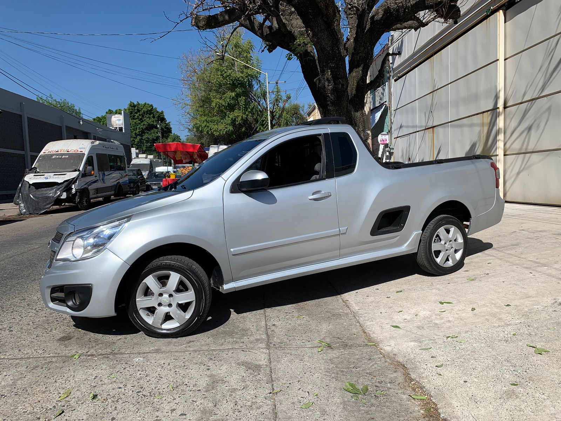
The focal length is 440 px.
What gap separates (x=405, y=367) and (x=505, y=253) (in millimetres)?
3823

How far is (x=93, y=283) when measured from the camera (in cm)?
365

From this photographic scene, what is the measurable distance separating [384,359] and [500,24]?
1243 cm

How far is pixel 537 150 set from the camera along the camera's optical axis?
11.4 meters

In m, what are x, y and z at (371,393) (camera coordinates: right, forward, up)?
(0.60, 2.90, -1.21)

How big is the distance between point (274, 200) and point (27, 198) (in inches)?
581

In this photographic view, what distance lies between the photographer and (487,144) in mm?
13523

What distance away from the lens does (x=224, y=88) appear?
36.8 m

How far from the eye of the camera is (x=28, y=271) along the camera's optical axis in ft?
21.7

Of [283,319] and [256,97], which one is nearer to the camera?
[283,319]

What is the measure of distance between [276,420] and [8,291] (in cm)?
445

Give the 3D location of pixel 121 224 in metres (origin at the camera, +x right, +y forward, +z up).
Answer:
(-1.35, 3.73, -0.12)

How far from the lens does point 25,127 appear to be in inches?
1038

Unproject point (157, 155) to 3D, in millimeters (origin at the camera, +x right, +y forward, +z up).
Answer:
(-19393, 69438, 8604)

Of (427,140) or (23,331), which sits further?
(427,140)

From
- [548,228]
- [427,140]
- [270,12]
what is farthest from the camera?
[427,140]

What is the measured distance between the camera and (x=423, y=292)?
486cm

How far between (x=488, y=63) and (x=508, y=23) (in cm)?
119

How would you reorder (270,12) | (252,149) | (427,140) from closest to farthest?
1. (252,149)
2. (270,12)
3. (427,140)

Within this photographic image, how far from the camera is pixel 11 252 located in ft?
27.0

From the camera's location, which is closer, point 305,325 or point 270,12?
point 305,325

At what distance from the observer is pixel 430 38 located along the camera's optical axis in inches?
674

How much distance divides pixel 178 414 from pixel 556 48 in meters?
11.8
